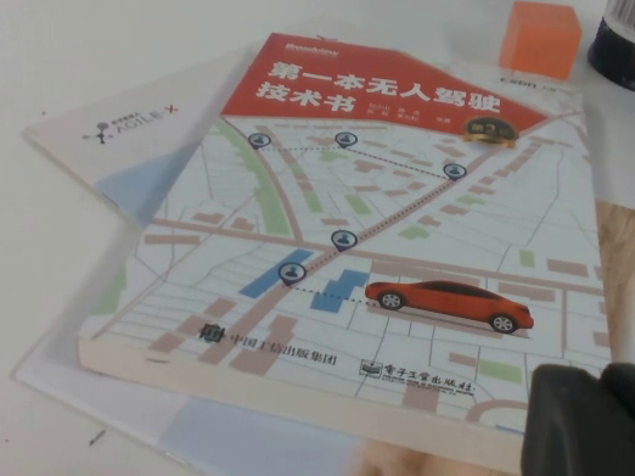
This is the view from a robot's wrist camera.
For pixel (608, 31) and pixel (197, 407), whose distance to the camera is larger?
pixel (608, 31)
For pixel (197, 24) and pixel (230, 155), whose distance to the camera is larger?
pixel (197, 24)
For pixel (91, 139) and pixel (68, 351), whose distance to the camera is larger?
pixel (91, 139)
